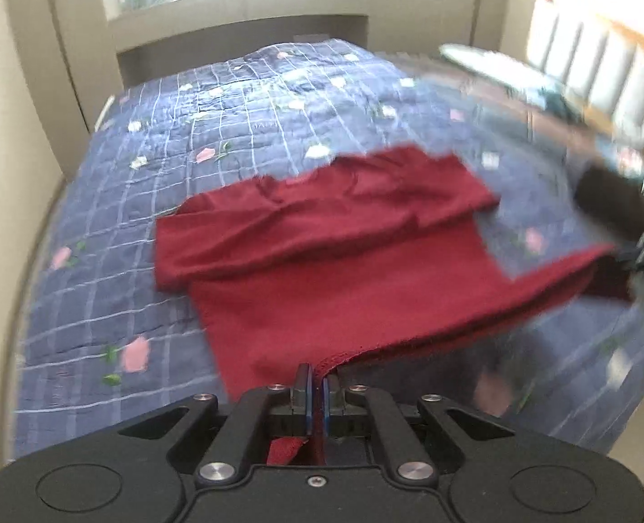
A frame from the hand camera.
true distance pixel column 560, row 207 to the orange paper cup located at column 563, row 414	not in the image
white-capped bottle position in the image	can't see any white-capped bottle
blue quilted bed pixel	column 155, row 130
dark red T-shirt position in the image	column 336, row 251
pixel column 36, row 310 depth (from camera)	16 inches
